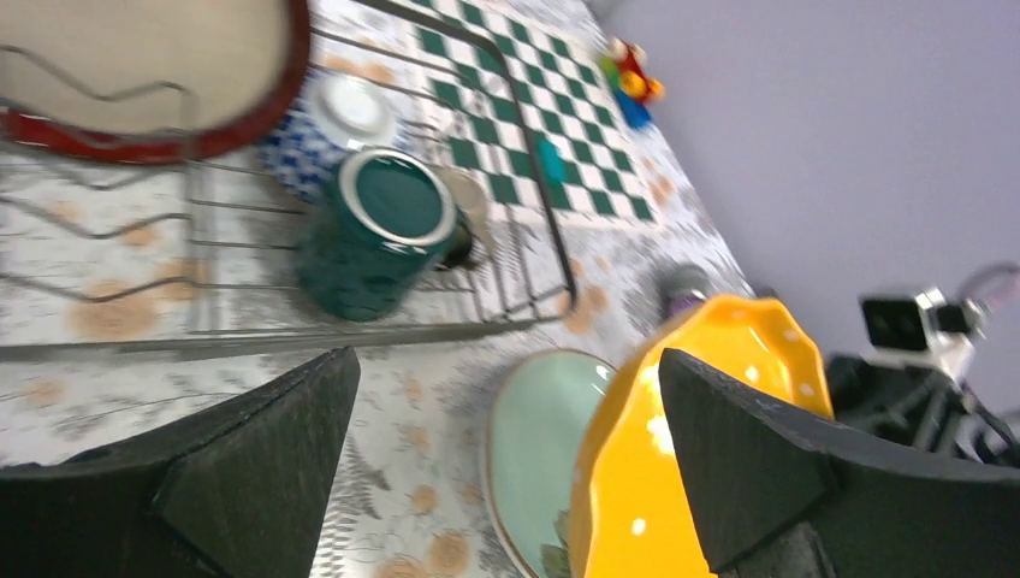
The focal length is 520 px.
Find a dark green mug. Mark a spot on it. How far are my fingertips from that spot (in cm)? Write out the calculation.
Where the fingertips would meet: at (504, 360), depth ≈ 14.9 cm
Dark green mug: at (377, 237), depth ≈ 29.0 cm
Ahead = object depth − fingertip depth = 29.0 − 14.9 = 14.1 cm
Right of the fingertips ≈ -7.4 cm
Down from the fingertips ≈ -5.1 cm
Straight-line distance = √(ahead² + right² + down²) = √(14.1² + (-7.4)² + (-5.1)²) = 16.7 cm
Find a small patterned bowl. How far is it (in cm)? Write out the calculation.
Pixel: (342, 121)
Edge pixels: (262, 164), (384, 95)
Size in pixels = √((384 − 262)² + (164 − 95)²) = 140 px
Real size ≈ 9.9 cm
Distance = focal length × real size / size in pixels = 520 × 9.9 / 140 = 36.8 cm
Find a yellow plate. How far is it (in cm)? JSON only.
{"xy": [632, 524], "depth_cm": 23.7}
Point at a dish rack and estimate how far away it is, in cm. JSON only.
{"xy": [508, 295], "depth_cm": 47.7}
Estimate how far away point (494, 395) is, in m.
0.423
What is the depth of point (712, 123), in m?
0.777
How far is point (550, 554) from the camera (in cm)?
36.7
